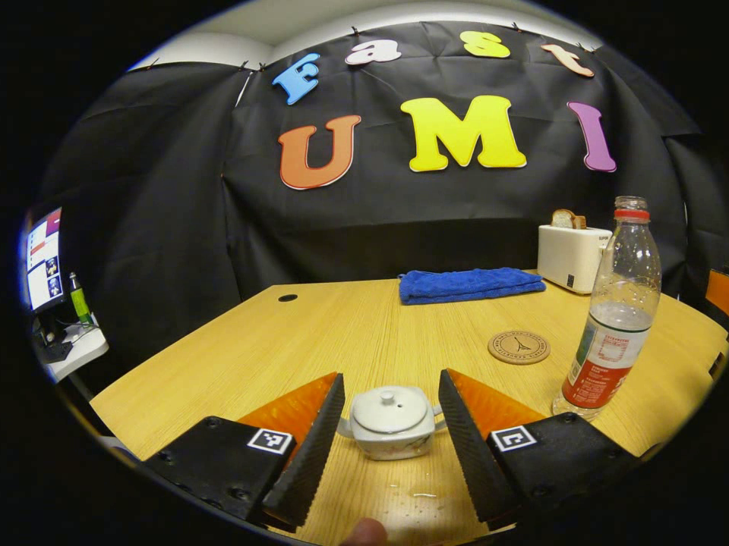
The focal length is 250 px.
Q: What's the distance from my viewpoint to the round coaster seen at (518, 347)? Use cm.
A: 26.0 centimetres
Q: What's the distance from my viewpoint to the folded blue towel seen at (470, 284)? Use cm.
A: 49.3 centimetres
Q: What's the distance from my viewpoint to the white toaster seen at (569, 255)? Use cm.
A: 38.2 centimetres
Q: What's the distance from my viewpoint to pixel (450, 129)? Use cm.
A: 55.5 centimetres
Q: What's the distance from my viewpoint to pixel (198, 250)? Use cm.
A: 71.7 centimetres
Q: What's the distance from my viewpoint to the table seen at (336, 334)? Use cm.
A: 39.8 centimetres
